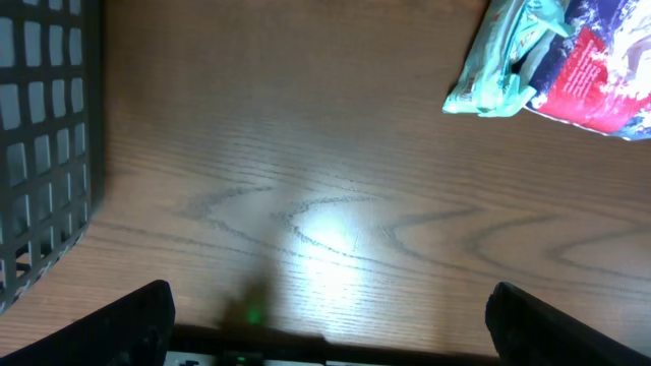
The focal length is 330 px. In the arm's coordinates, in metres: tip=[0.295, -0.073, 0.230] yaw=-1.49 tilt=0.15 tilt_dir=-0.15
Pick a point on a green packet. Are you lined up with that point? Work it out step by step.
Green packet: pixel (491, 95)
Where the gripper would land: (319, 142)
Gap right in the image ≈ 0.136 m
Gap up in the image ≈ 0.051 m
Image right, in the arm's axes = (cos(yaw), sin(yaw)) = (cos(-1.49), sin(-1.49)) = (0.081, -0.997)
Image up, in the arm's axes = (-sin(yaw), cos(yaw)) = (0.997, 0.081)
Move = gap right · image right + gap up · image up = 0.136 · (0.081, -0.997) + 0.051 · (0.997, 0.081) = (0.062, -0.131) m
Target = tip + move = (0.295, -0.073) + (0.062, -0.131) = (0.357, -0.204) m
Length of the move = √(0.062² + (-0.131)²) = 0.145 m
Lined up (within 0.02 m)? 0.145 ≥ 0.02, so no
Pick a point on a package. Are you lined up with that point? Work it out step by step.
Package: pixel (586, 69)
Where the gripper would land: (319, 142)
Gap right in the image ≈ 0.202 m
Gap up in the image ≈ 0.072 m
Image right, in the arm's axes = (cos(yaw), sin(yaw)) = (cos(-1.49), sin(-1.49)) = (0.081, -0.997)
Image up, in the arm's axes = (-sin(yaw), cos(yaw)) = (0.997, 0.081)
Move = gap right · image right + gap up · image up = 0.202 · (0.081, -0.997) + 0.072 · (0.997, 0.081) = (0.088, -0.196) m
Target = tip + move = (0.295, -0.073) + (0.088, -0.196) = (0.383, -0.269) m
Length of the move = √(0.088² + (-0.196)²) = 0.215 m
Lined up (within 0.02 m)? 0.215 ≥ 0.02, so no
